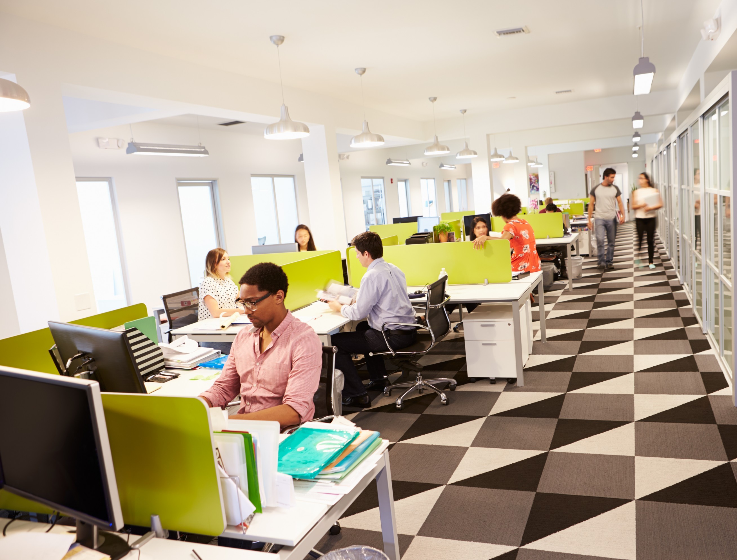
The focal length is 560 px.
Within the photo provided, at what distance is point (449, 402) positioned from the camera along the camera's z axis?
3963 millimetres

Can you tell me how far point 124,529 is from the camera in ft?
4.88

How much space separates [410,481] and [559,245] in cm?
606

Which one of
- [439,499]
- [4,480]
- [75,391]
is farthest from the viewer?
[439,499]

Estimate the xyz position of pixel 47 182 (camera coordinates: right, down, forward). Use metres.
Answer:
(-2.29, -0.69, 3.97)

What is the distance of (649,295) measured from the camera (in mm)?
6816

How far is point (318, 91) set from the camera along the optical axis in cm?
741

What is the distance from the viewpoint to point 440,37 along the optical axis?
5.43 meters

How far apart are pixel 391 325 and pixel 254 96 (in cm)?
377

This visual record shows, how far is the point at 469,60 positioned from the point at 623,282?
151 inches

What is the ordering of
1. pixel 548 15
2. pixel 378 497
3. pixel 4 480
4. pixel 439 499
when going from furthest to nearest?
pixel 548 15
pixel 439 499
pixel 378 497
pixel 4 480

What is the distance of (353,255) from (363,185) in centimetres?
921

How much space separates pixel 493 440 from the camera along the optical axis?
10.8 ft

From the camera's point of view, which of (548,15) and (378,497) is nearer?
(378,497)

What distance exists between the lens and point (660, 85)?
31.4 ft

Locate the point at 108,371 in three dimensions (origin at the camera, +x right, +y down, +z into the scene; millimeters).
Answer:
(-921, 324, 1972)

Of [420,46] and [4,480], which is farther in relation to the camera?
[420,46]

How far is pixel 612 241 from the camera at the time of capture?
9.06m

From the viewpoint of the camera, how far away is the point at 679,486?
8.45 feet

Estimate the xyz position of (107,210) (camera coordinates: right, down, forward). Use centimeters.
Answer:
(-376, -100, 803)

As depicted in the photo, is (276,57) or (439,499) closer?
(439,499)

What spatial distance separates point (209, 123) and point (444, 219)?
14.5ft

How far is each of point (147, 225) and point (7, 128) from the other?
467 centimetres
